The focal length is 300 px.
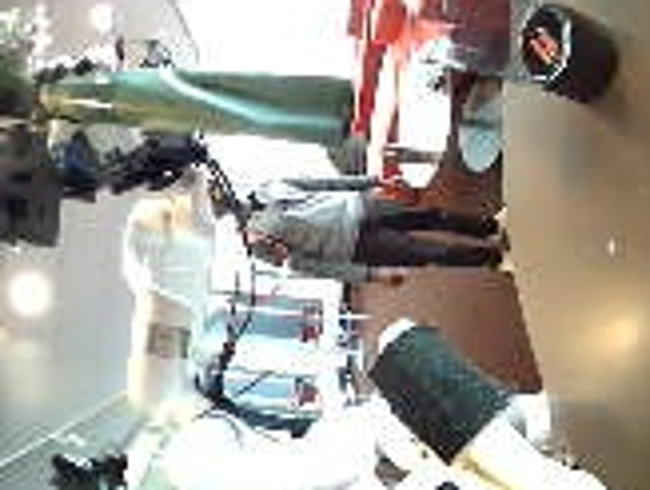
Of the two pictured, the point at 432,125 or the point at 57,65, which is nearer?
the point at 57,65

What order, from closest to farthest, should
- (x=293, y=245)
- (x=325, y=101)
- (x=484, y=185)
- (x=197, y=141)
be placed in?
(x=325, y=101) < (x=197, y=141) < (x=293, y=245) < (x=484, y=185)

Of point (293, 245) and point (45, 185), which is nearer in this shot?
point (45, 185)

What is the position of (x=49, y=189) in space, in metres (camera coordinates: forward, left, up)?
(0.171, 0.210, 0.041)

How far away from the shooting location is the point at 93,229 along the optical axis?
6.405 ft

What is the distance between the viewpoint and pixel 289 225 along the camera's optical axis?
1.332 metres

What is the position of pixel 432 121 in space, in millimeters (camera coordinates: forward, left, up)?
(1555, -606, 664)

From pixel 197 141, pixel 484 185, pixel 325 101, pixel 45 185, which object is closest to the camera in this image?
pixel 325 101

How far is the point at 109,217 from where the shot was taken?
2147mm

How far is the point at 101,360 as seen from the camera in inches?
80.01

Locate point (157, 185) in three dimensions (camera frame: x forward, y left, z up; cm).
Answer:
(33.4, 20.7, 7.4)

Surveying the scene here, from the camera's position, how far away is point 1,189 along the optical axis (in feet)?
0.452

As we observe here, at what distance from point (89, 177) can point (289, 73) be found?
0.585 feet

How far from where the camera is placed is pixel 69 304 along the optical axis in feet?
5.529

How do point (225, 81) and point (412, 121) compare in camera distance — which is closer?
point (225, 81)

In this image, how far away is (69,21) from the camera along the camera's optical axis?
1289mm

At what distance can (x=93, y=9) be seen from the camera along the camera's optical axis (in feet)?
4.852

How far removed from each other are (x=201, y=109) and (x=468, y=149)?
220.8cm

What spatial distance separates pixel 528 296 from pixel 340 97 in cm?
49.0

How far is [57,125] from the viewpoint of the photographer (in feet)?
0.506

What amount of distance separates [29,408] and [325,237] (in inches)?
83.46

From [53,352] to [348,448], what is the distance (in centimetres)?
222.0

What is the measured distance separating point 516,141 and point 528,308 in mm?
289
